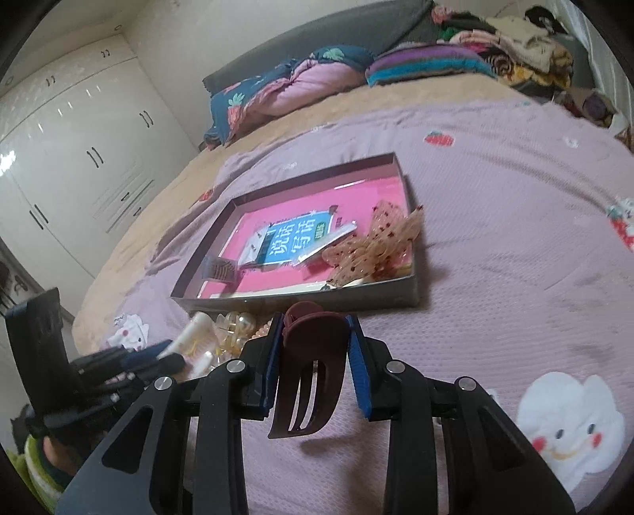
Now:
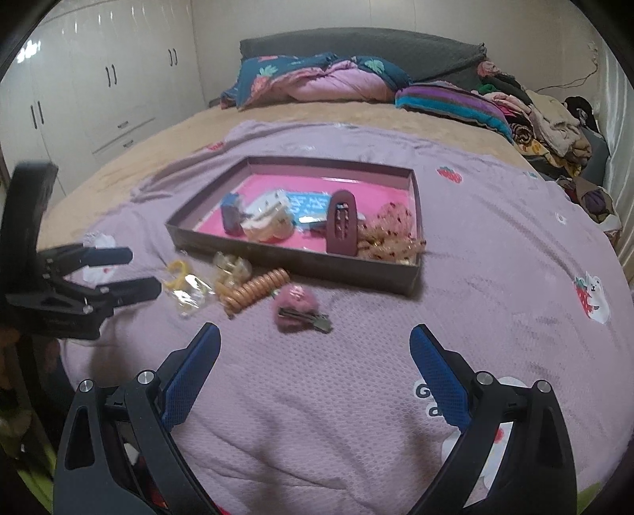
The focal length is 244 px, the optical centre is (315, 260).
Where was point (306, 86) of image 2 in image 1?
[278, 100]
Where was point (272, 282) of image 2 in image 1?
hidden
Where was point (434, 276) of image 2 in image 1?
[442, 273]
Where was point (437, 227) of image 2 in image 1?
[437, 209]
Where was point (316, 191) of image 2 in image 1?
[304, 212]
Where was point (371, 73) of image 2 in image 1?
[334, 63]
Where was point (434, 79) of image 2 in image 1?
[397, 44]
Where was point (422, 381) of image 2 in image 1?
hidden
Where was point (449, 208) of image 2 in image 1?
[446, 180]
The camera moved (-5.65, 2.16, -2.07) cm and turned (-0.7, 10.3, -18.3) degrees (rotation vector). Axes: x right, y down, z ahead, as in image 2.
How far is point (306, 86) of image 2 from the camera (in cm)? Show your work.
In image 1: (278, 100)
Lens distortion: too large to triangulate
Estimated depth ≈ 106.4 cm
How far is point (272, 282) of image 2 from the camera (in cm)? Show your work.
In image 1: hidden, so can't triangulate
Estimated depth ≈ 23.4 cm
